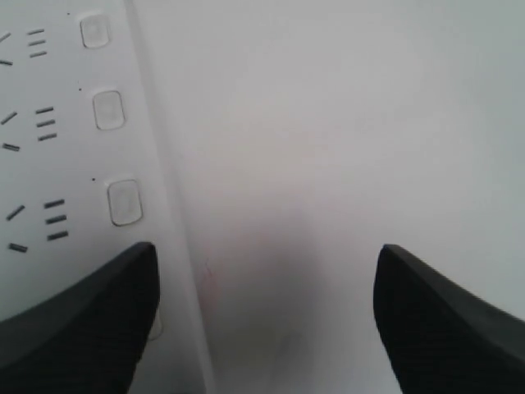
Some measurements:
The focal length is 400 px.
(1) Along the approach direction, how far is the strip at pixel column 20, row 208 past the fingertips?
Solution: 3.8 cm.
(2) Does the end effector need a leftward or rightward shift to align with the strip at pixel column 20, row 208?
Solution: Left.
